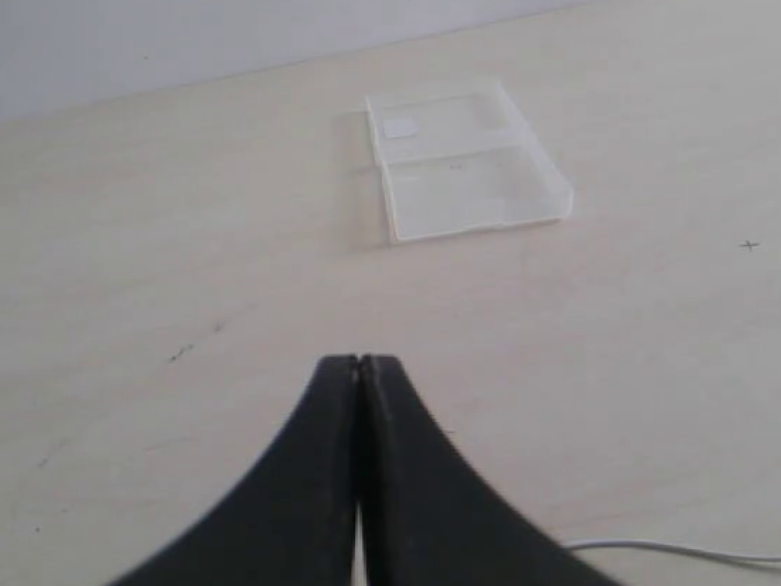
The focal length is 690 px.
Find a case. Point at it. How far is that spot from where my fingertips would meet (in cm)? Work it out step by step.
Where the fingertips would meet: pixel (366, 406), depth ≈ 12.0 cm
Case: pixel (464, 163), depth ≈ 49.4 cm
Forward = object depth - fingertip depth = 49.4 - 12.0 = 37.4 cm
Right of the fingertips ≈ 7.5 cm
Down from the fingertips ≈ -7.2 cm
Distance = √(forward² + right² + down²) = √(37.4² + 7.5² + (-7.2)²) = 38.8 cm
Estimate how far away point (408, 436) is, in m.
0.088
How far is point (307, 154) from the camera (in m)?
0.531
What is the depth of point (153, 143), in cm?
57.6
